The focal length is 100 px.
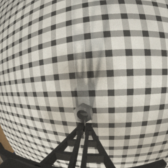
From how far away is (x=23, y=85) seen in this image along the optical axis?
5.34 inches

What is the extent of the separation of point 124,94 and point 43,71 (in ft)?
0.330

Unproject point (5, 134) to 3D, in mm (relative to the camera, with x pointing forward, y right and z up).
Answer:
(202, -232, -140)

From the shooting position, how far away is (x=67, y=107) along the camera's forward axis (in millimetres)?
121

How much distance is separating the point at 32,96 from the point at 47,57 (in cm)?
6.1

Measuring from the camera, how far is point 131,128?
4.13 inches

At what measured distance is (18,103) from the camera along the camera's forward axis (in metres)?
0.149

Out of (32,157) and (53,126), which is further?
(32,157)

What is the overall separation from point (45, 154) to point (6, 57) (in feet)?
0.657

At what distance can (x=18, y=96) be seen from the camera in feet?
0.473

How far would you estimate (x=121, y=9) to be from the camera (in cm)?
8.3

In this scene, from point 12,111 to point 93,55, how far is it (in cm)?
18.6

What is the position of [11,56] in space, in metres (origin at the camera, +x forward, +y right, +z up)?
(0.135, -0.123, 0.046)

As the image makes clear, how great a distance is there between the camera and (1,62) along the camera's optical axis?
5.76 inches

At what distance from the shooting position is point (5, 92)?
0.156m

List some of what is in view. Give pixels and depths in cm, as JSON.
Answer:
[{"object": "nut", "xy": [82, 117], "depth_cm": 11.3}]

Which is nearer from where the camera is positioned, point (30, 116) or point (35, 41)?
point (35, 41)
